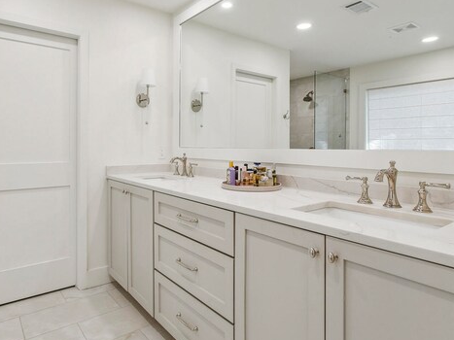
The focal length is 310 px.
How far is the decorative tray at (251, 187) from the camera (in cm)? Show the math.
Endpoints: (220, 186), (281, 188)
Real span ≈ 34.7 cm
Span in the image = sqrt((281 - 220)^2 + (188 - 186)^2) = 61 px
Distance = focal length * real span / span in the image = 310 * 34.7 / 61 = 176.3 cm
